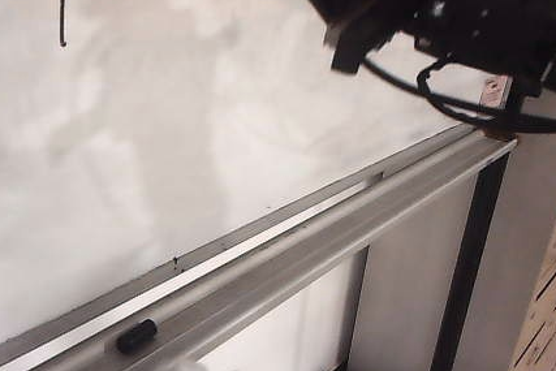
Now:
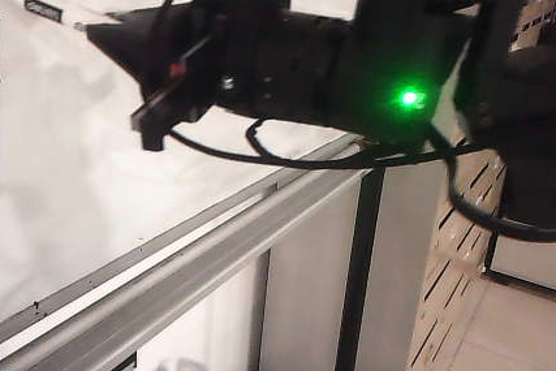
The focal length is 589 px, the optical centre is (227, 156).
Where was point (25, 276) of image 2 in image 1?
[168, 232]
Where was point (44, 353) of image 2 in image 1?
[181, 307]
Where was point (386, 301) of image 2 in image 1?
[494, 296]
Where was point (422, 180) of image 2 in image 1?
[546, 175]
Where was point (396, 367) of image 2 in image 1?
[499, 365]
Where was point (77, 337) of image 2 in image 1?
[209, 296]
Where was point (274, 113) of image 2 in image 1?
moved
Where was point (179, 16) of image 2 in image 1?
moved
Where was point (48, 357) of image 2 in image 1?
[184, 311]
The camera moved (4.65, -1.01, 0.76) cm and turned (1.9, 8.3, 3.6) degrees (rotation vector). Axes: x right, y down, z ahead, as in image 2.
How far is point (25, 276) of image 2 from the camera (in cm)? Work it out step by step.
Same point in image 1: (168, 232)
Lens distortion: small
With the camera's turn undone = (168, 232) rotated by (-1.9, -8.3, -3.6) degrees = (85, 261)
Shift in x = 85 - 25 = 60 px
Pixels from centre = 85 - 227 = -142 px
Depth = (focal length * move right - pixels from centre * move ahead) / shift = (589 * 4.65 - (-142) * 0.76) / 60 = (2738.85 - (-107.92)) / 60 = 2846.77 / 60 = 47.4 cm
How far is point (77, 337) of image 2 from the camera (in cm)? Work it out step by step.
Same point in image 1: (209, 296)
Lens distortion: small
With the camera's turn undone = (209, 296) rotated by (-1.9, -8.3, -3.6) degrees = (132, 323)
Shift in x = 132 - 77 = 55 px
Pixels from centre = 132 - 227 = -95 px
Depth = (focal length * move right - pixels from centre * move ahead) / shift = (589 * 4.65 - (-95) * 0.76) / 55 = (2738.85 - (-72.2)) / 55 = 2811.05 / 55 = 51.1 cm
